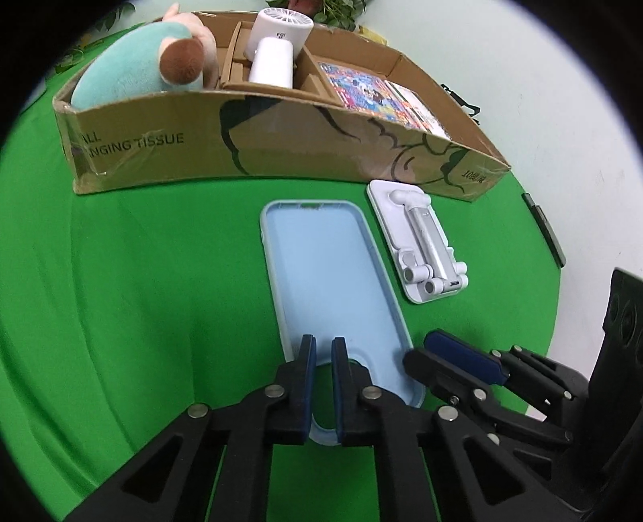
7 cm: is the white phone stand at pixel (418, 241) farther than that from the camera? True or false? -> True.
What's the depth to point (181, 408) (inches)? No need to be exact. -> Roughly 4 in.
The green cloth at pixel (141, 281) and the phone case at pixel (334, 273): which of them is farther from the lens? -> The phone case.
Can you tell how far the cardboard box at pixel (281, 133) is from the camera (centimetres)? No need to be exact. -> Roughly 13 cm.
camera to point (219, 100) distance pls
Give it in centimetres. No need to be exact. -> Roughly 9 cm.
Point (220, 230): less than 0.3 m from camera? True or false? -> True.
